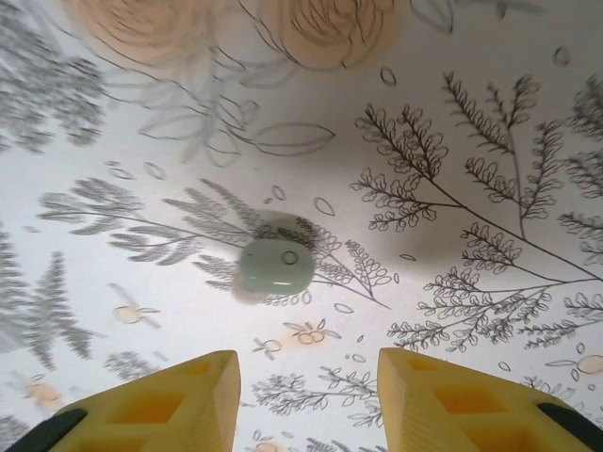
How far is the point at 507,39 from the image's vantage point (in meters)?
0.08

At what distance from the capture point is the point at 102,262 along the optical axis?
11.9 centimetres

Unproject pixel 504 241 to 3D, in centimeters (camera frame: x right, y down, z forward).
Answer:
(5.7, 0.4, 10.3)

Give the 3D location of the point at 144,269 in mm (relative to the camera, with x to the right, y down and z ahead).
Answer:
(-52, 14, 119)

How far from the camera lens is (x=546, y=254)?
104 mm

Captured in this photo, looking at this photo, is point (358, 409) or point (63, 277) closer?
point (63, 277)

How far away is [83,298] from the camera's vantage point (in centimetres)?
12.7

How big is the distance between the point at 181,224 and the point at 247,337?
4.7 cm

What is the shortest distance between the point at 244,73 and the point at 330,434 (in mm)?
142

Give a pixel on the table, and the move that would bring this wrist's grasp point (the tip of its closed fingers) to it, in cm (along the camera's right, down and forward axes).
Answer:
[490, 122], offset (4.4, -6.0, -0.5)

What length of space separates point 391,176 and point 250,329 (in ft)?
0.23

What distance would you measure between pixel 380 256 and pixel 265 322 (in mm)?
46

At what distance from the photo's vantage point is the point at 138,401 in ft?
0.23

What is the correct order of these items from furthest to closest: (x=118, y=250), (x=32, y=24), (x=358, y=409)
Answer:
(x=358, y=409) → (x=118, y=250) → (x=32, y=24)

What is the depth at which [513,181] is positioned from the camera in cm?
9.5

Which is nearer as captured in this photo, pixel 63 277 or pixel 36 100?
pixel 36 100

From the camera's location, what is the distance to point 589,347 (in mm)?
119

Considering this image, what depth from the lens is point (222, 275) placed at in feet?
0.38
